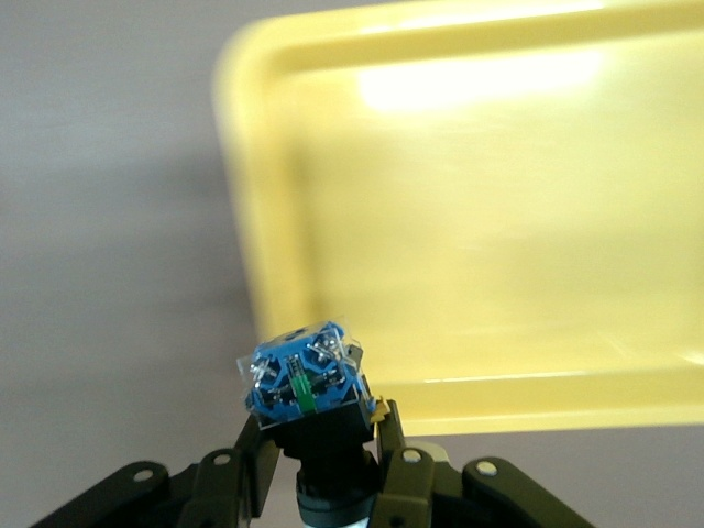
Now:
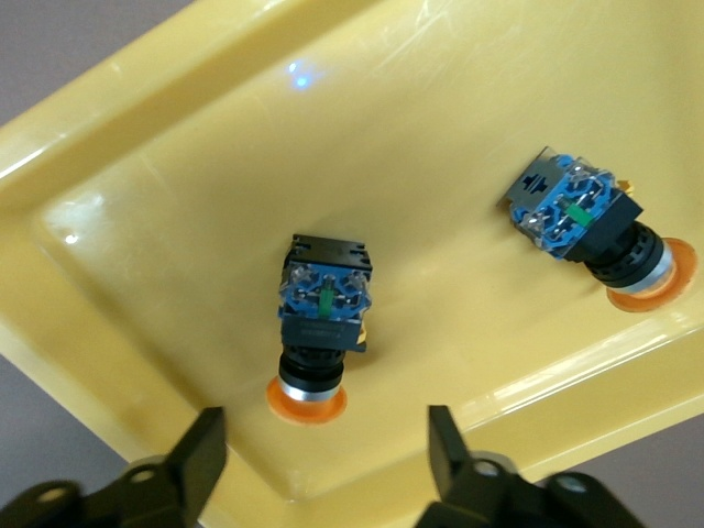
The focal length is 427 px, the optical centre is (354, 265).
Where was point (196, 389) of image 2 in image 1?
[309, 252]
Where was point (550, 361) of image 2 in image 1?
[564, 345]
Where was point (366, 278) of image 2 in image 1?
moved
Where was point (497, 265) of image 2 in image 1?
[561, 251]
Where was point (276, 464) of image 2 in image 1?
hidden
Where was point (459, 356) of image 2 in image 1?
[503, 311]
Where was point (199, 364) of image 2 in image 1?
[324, 233]
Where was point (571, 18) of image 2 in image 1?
[676, 103]
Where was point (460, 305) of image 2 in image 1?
[523, 269]
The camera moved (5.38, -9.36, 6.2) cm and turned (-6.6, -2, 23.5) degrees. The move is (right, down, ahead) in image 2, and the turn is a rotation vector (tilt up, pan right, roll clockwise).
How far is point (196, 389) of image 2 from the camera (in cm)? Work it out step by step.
Same point in image 1: (309, 252)
Lens distortion: small
Corrected for the turn = (309, 252) rotated by (6.6, 2, -23.5) degrees = (312, 220)
Shift in y = 220 - 389 = -169 px
Pixels from centre = 220 - 265 = -45 px
Depth = (focal length * move down - pixels from centre * move ahead) / shift = (427 * (-9.36) - (-45) * 6.2) / (-169) = (-3996.72 - (-279)) / (-169) = -3717.72 / (-169) = 22.0 cm
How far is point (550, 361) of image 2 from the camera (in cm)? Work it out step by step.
Same point in image 1: (564, 345)
Lens distortion: small
Corrected for the turn = (564, 345) rotated by (6.6, 2, -23.5) degrees = (587, 203)
Shift in y = 203 - 361 = -158 px
Pixels from centre = 203 - 265 = -62 px
Depth = (focal length * move down - pixels from centre * move ahead) / shift = (427 * (-9.36) - (-62) * 6.2) / (-158) = (-3996.72 - (-384.4)) / (-158) = -3612.32 / (-158) = 22.9 cm
